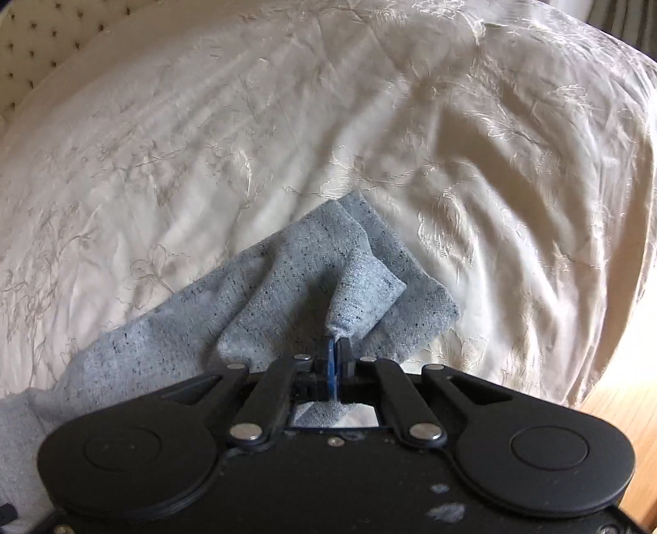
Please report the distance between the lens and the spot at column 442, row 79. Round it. 0.26 m.
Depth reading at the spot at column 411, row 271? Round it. 0.20 m.
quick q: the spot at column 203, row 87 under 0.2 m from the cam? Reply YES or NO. NO.
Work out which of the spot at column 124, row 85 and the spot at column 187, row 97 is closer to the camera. The spot at column 187, row 97.
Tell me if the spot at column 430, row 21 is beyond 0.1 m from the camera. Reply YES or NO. YES.
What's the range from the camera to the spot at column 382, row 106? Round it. 0.28 m.
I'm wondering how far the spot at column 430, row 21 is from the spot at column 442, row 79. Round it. 0.11 m.
